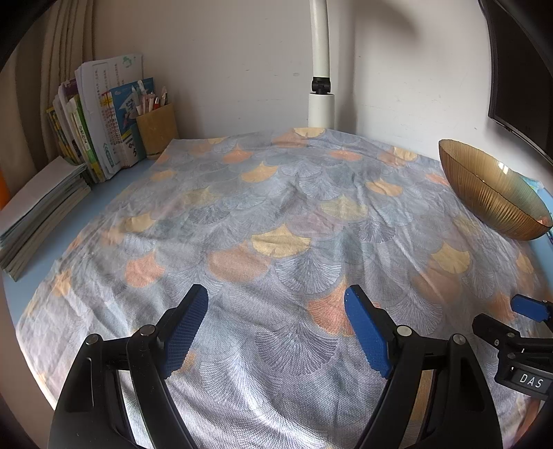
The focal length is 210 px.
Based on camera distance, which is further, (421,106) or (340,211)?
(421,106)

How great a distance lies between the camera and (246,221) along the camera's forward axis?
225mm

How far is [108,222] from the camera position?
0.802 feet

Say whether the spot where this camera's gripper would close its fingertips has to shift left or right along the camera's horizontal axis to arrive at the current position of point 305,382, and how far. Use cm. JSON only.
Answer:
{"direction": "right", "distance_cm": 2.0}

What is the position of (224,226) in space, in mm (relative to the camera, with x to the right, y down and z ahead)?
(-52, -5, 221)

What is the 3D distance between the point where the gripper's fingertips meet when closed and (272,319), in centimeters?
3.0

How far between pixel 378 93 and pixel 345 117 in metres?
0.09

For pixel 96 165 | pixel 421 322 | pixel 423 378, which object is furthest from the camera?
pixel 96 165

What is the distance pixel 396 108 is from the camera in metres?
0.32

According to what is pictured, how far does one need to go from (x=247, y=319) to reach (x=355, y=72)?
0.44 m

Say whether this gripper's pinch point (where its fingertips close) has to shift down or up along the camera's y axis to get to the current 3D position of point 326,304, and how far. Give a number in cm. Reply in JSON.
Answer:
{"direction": "down", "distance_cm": 2.0}

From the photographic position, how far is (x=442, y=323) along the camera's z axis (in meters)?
0.12

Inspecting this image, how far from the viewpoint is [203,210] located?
0.806 ft

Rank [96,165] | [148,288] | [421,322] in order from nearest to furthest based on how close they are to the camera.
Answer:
[421,322] < [148,288] < [96,165]

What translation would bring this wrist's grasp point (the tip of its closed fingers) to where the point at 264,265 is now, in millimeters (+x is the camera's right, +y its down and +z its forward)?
(-8, -5, 49)

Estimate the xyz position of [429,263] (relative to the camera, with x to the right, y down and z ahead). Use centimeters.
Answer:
(15.2, 3.2, 16.5)

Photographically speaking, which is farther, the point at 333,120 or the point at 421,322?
the point at 333,120

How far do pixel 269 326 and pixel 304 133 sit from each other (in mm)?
304

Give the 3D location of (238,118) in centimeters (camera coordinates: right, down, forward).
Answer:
(-7.8, -25.0, 42.2)

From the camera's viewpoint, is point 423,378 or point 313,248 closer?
point 423,378

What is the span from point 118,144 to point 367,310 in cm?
54.1

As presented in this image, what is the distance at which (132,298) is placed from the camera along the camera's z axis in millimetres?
152

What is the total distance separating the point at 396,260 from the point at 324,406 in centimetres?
14.0

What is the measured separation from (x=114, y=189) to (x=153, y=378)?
0.42m

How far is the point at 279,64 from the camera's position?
32.6 centimetres

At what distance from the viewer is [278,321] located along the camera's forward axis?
0.14 meters

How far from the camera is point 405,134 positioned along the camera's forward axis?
349 mm
